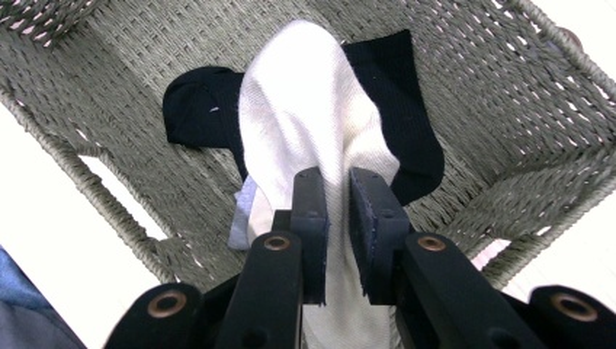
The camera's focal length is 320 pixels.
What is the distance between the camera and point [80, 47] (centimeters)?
The camera is 30.2 cm from point [80, 47].

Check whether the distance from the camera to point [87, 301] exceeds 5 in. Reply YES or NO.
YES

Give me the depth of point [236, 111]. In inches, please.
About 11.0 in from the camera.

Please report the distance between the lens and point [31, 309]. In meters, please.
Roughly 0.313 m from the viewpoint.

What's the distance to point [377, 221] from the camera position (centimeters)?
It's about 7.4 cm away.

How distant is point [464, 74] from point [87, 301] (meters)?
approx 0.397 m

